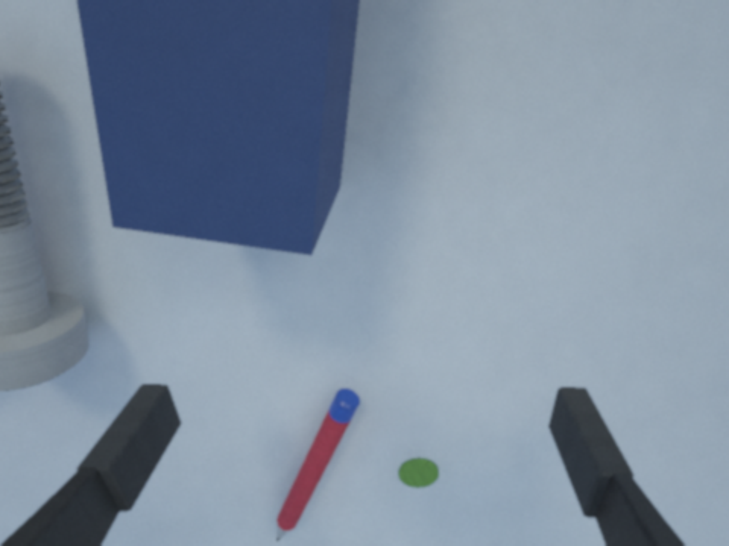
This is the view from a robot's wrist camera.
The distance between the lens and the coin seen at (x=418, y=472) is 8 in.
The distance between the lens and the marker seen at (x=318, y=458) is 7 in.
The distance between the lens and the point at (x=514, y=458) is 8 in.
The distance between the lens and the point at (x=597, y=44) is 5 in.
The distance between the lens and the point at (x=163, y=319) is 7 in.
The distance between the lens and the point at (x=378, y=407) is 7 in.
